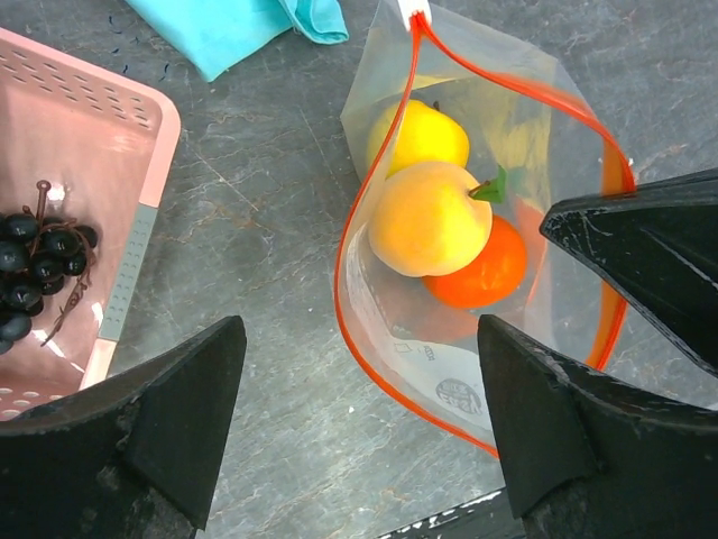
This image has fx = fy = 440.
Query: Which is closer to your fingertips, the orange fruit @ (482, 283) or the pink basket @ (85, 129)?
Result: The orange fruit.
Query: remaining gripper advance to the yellow fruit @ (427, 229) in cm?
Result: 10.8 cm.
Query: Need the left-right offset of the yellow fruit @ (427, 229) wrt the fingertips. Give it in cm.
Result: 4.1 cm right.
